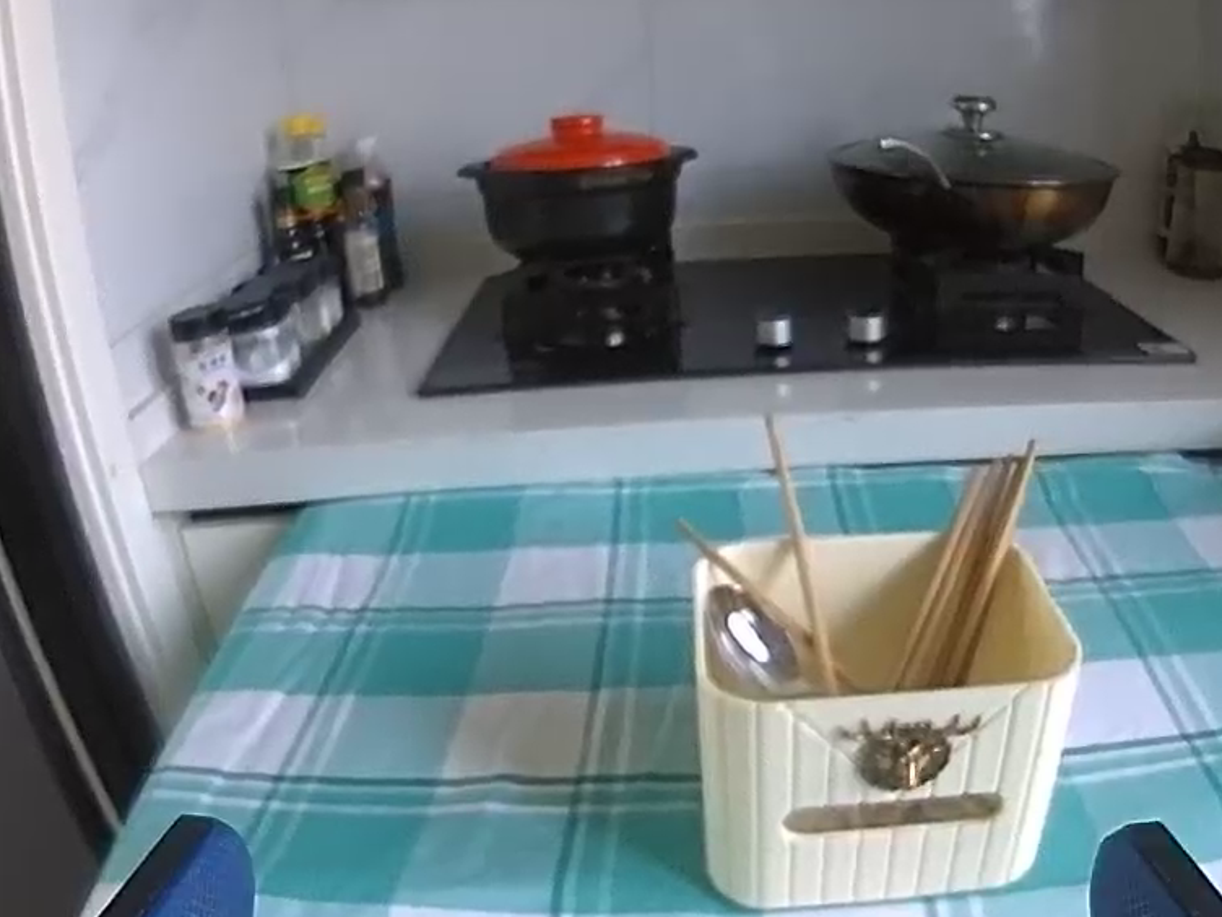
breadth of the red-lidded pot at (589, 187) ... 7.8 in.
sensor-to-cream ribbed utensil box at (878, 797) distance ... 16.0 in.
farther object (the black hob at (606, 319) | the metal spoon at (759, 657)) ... The black hob.
